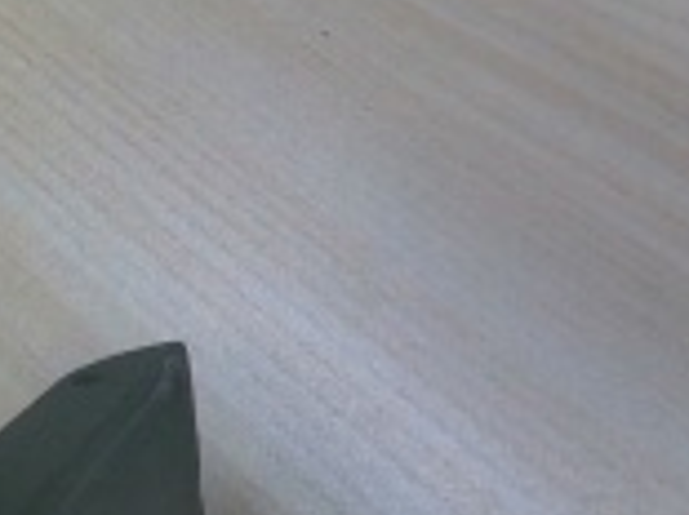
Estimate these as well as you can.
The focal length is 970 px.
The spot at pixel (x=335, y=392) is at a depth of 11.2 cm.
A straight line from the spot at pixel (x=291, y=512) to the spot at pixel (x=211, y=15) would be 7.6 cm long.
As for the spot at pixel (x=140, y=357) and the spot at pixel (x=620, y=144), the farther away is the spot at pixel (x=620, y=144).
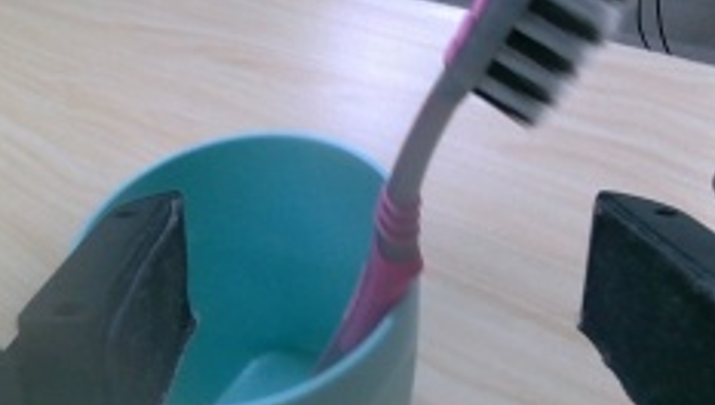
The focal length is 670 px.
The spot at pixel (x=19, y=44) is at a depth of 45.2 cm.
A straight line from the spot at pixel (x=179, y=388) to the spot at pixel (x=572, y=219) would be 17.8 cm long.
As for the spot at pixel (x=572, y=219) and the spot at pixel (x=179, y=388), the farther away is the spot at pixel (x=572, y=219).
